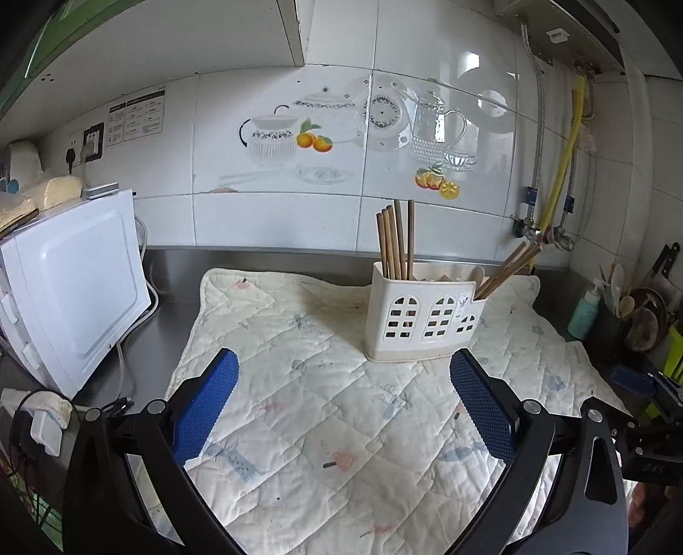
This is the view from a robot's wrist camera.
1. What is the direct line distance between the quilted mat @ (341, 419) and the white plastic utensil caddy @ (421, 318) in millimetres? Answer in a sentence.
The segment joining the quilted mat @ (341, 419) and the white plastic utensil caddy @ (421, 318) has a length of 179 millimeters.
2. Is it the quilted mat @ (341, 419) or the white plastic utensil caddy @ (421, 318) that's closer to the camera? Answer in a sentence.
Of the quilted mat @ (341, 419) and the white plastic utensil caddy @ (421, 318), the one in front from the camera's view is the quilted mat.
3. What's the distance to the surface at (135, 349) from the camera position in millimetres? Answer in a sentence.
The surface at (135, 349) appears at a camera distance of 344 millimeters.
4. Range to the surface at (509, 281) in millimetres? Answer in a sentence.
The camera is separated from the surface at (509, 281) by 539 millimeters.
